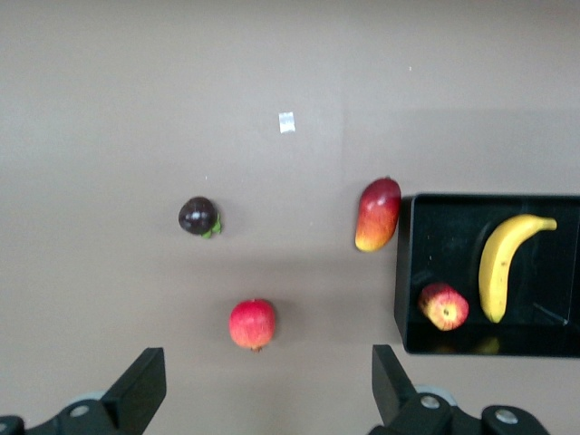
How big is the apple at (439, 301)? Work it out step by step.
Real span: about 7.6 cm
Edges: (425, 287), (461, 323)
Span in pixels = sqrt((461 - 425)^2 + (323 - 287)^2) = 51 px
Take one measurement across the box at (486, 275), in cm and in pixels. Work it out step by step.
Real span: about 25.2 cm
Edges: (486, 354), (488, 195)
Span in pixels = sqrt((488 - 486)^2 + (354 - 195)^2) = 159 px
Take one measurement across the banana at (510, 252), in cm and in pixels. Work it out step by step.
Real span: about 16.3 cm
Edges: (480, 302), (533, 215)
Span in pixels = sqrt((533 - 480)^2 + (302 - 215)^2) = 102 px
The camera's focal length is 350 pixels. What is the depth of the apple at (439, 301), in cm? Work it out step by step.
Depth = focal length * real span / span in pixels = 350 * 7.6 / 51 = 52.2 cm
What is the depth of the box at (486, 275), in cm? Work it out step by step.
Depth = focal length * real span / span in pixels = 350 * 25.2 / 159 = 55.5 cm
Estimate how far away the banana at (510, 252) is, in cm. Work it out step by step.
Depth = focal length * real span / span in pixels = 350 * 16.3 / 102 = 55.9 cm
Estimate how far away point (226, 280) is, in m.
0.61
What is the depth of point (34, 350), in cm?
64.1
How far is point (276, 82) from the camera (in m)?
0.57
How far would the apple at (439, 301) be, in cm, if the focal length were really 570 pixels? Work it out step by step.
Depth = focal length * real span / span in pixels = 570 * 7.6 / 51 = 84.9 cm
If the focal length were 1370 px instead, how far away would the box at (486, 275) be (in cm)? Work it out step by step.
Depth = focal length * real span / span in pixels = 1370 * 25.2 / 159 = 217.1 cm
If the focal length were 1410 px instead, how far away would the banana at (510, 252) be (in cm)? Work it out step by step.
Depth = focal length * real span / span in pixels = 1410 * 16.3 / 102 = 225.3 cm
